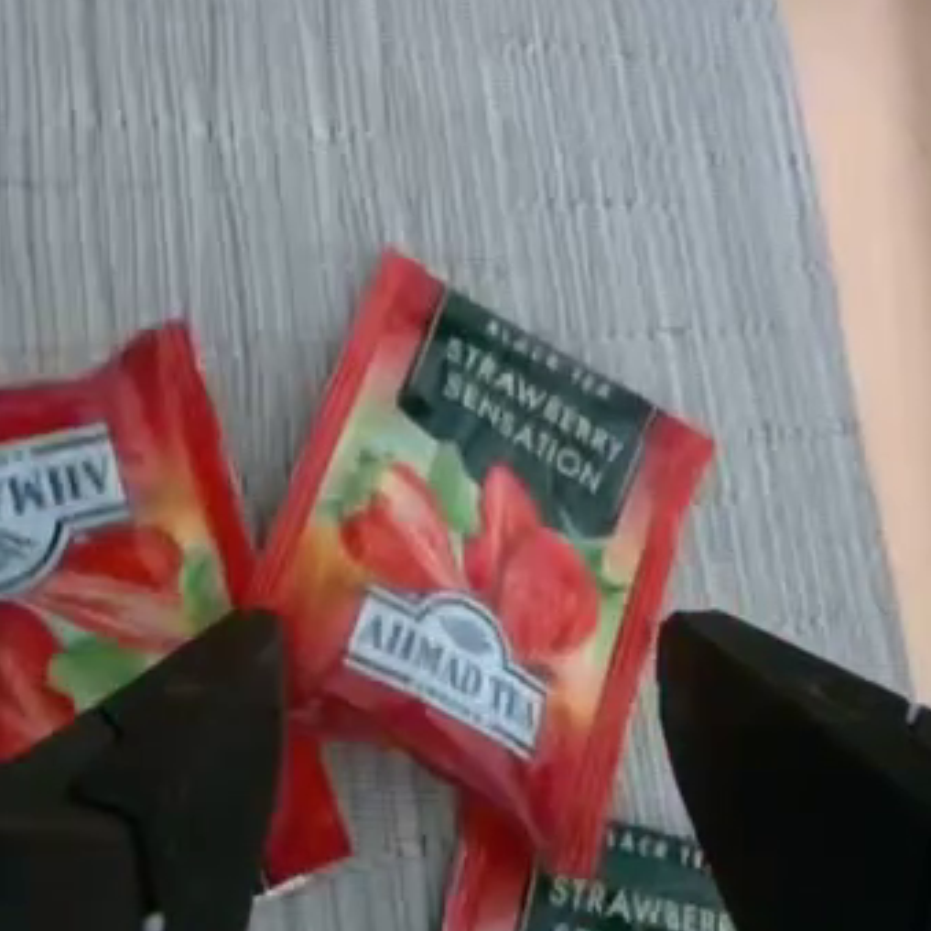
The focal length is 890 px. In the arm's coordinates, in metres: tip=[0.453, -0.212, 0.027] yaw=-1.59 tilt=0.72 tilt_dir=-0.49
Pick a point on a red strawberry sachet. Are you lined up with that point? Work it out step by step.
Red strawberry sachet: at (481, 589)
Where the gripper would land if it went straight down: (425, 639)
Error right in the image: about 0.010 m
Error up in the image: about 0.007 m
Image right, in the arm's axes = (cos(yaw), sin(yaw)) = (cos(-1.59), sin(-1.59)) = (-0.019, -1.000)
Image up, in the arm's axes = (-sin(yaw), cos(yaw)) = (1.000, -0.019)
Move = error right * image right + error up * image up = 0.010 * (-0.019, -1.000) + 0.007 * (1.000, -0.019) = (0.007, -0.010) m
Goal = tip + move = (0.453, -0.212) + (0.007, -0.010) = (0.460, -0.222) m
Distance to move = sqrt(0.007^2 + (-0.010)^2) = 0.012 m
Lined up (within 0.02 m)? 0.012 < 0.02, so yes
